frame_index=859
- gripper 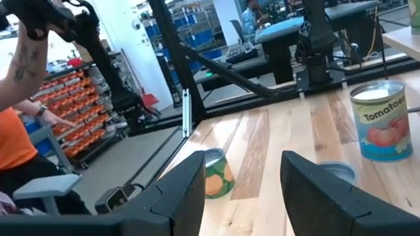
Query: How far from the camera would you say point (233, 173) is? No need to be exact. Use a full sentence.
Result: In camera coordinates, point (233, 173) has a depth of 0.5 meters.
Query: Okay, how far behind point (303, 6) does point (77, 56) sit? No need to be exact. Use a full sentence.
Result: In this image, point (77, 56) is behind point (303, 6) by roughly 3.2 meters.
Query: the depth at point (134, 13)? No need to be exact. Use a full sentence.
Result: Point (134, 13) lies at roughly 4.2 meters from the camera.
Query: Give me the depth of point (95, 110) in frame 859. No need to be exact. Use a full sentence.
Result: Point (95, 110) in frame 859 lies at roughly 3.9 meters from the camera.
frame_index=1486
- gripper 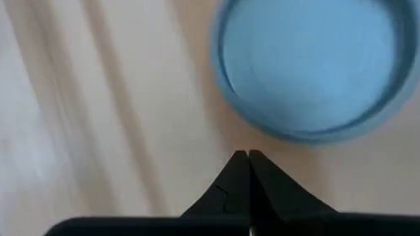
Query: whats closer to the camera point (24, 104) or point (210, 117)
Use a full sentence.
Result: Point (24, 104) and point (210, 117) differ in depth, and the closer of them is point (210, 117).
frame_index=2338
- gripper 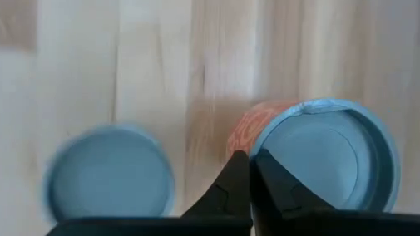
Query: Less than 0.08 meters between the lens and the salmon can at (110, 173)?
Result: no
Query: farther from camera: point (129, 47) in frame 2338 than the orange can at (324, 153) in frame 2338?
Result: yes
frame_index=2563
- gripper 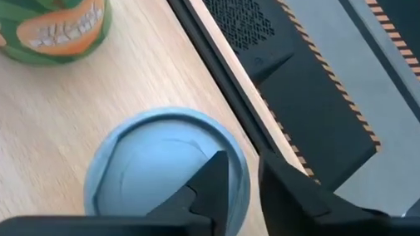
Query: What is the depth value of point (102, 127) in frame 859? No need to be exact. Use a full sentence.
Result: Seen from the camera, point (102, 127) in frame 859 lies at a depth of 3.9 meters.
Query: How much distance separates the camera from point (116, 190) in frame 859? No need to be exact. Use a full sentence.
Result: Judging by eye, point (116, 190) in frame 859 is 0.5 meters from the camera.
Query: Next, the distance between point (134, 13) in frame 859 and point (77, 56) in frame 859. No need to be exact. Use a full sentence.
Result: Between point (134, 13) in frame 859 and point (77, 56) in frame 859, the distance is 1.1 meters.
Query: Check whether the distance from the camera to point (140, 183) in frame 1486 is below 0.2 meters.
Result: yes
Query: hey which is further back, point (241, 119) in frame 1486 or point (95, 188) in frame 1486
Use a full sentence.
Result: Comparing point (95, 188) in frame 1486 and point (241, 119) in frame 1486, the more distant object is point (95, 188) in frame 1486.
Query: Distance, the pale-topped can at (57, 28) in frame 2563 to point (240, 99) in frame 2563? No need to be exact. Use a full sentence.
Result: The straight-line distance between the pale-topped can at (57, 28) in frame 2563 and point (240, 99) in frame 2563 is 0.1 meters.
